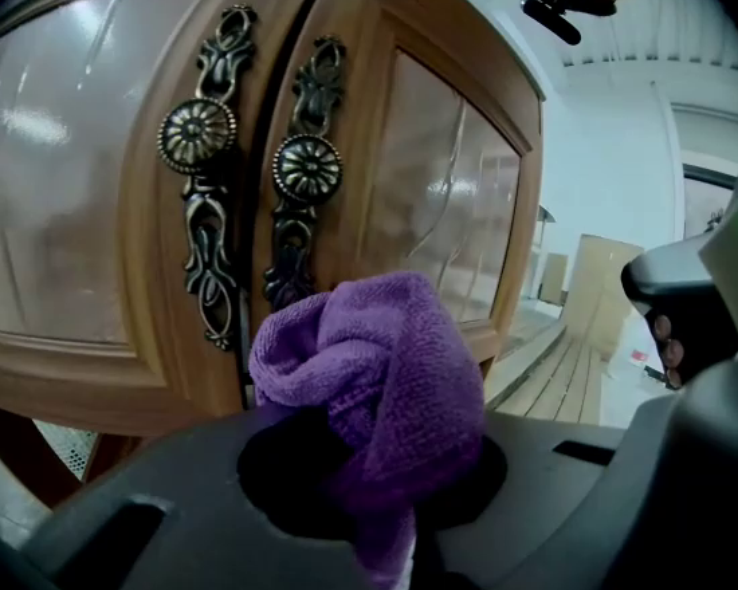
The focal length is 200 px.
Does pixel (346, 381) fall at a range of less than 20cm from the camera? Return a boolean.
True
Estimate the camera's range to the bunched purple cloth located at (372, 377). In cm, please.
7.8
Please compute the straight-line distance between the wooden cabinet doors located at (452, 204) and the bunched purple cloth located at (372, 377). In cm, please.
12.0
